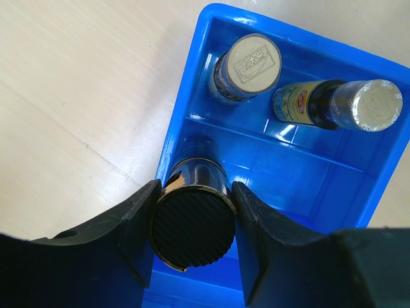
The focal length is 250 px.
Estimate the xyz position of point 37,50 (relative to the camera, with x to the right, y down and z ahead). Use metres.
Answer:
(-0.179, -0.114, 0.263)

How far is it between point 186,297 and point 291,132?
0.259 metres

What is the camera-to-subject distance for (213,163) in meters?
0.161

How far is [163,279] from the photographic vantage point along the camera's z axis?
331 millimetres

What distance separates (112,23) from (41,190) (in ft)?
0.690

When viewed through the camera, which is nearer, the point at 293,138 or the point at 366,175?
the point at 366,175

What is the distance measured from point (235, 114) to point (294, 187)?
11.5 cm

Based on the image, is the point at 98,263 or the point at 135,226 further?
the point at 135,226

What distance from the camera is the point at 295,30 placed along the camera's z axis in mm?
190

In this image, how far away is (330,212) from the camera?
0.268 meters

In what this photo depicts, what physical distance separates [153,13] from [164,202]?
0.740ft

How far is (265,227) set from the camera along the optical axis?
80 millimetres

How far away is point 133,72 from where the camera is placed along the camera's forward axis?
271 millimetres

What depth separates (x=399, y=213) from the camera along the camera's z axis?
0.321 m

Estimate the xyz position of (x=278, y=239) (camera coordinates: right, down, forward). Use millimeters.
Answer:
(18, 21, 63)

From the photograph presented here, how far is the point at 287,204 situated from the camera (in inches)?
12.20
